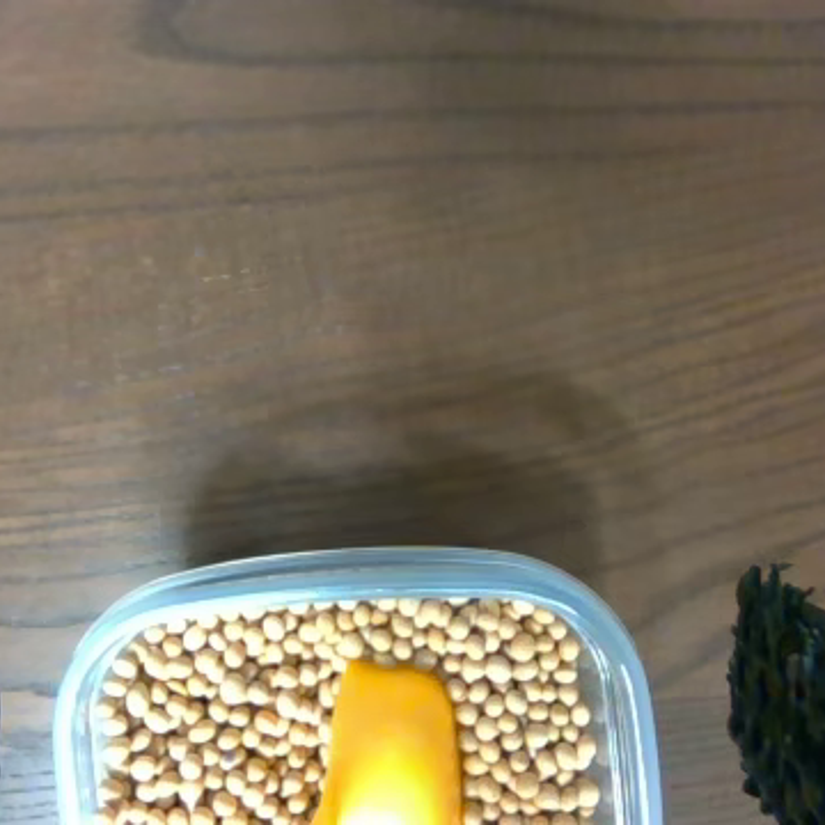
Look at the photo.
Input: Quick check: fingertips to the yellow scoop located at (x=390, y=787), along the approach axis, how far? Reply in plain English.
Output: 5.7cm more.
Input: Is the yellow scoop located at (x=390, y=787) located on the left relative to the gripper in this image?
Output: No
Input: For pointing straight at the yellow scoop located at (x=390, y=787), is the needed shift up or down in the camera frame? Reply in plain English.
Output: I'd say down.
